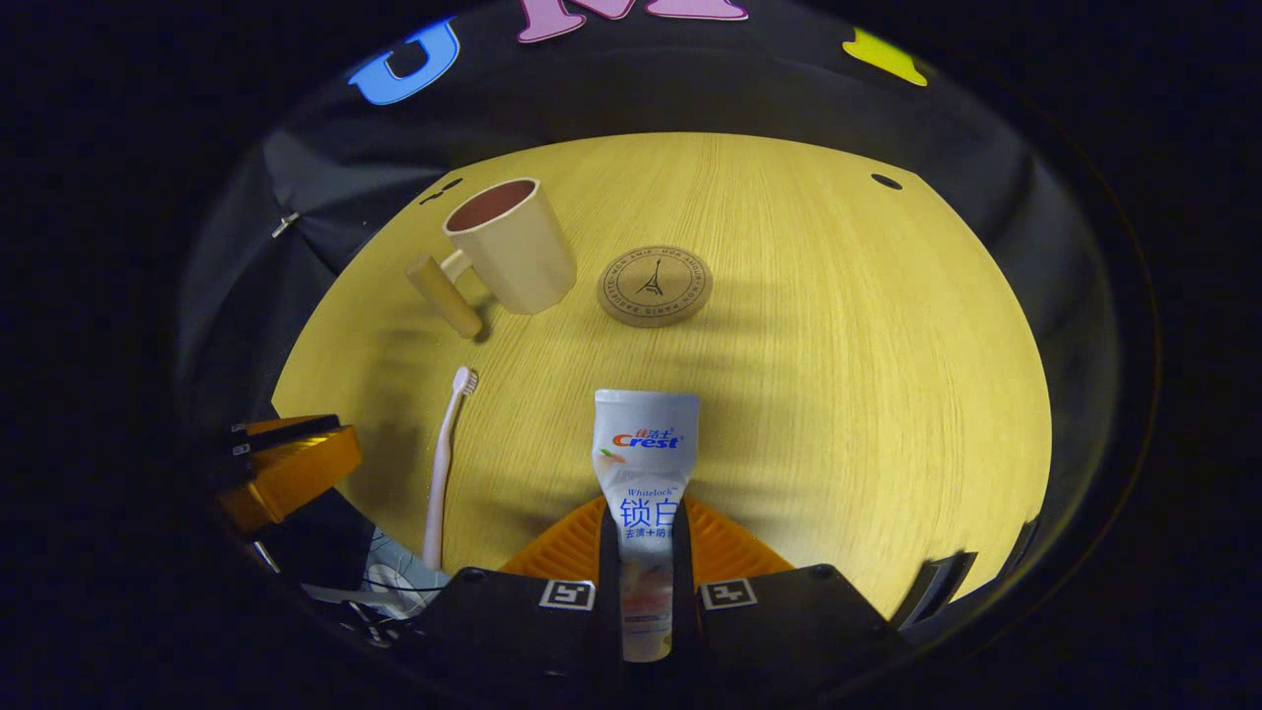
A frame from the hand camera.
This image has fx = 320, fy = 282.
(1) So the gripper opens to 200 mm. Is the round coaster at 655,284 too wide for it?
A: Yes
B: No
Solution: B
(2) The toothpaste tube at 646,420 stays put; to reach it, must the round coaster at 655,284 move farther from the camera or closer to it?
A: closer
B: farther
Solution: A
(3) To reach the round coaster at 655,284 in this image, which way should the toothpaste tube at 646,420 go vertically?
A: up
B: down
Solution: A
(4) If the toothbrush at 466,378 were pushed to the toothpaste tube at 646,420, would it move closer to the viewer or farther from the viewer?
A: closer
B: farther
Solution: A
